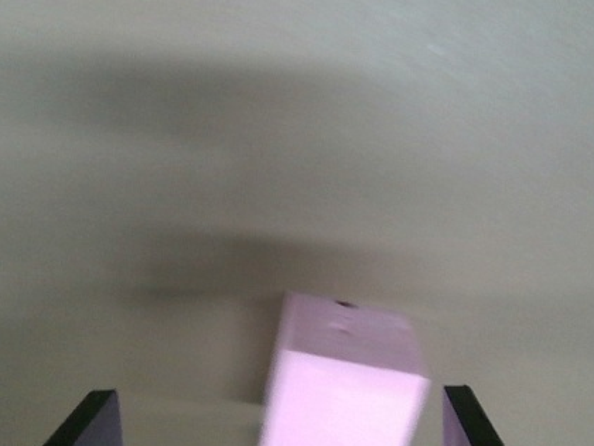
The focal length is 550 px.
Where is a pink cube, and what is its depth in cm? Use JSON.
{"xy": [348, 384], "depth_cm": 22.4}
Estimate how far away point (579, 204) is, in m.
0.270
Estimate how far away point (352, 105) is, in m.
0.256
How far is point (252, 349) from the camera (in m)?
0.286
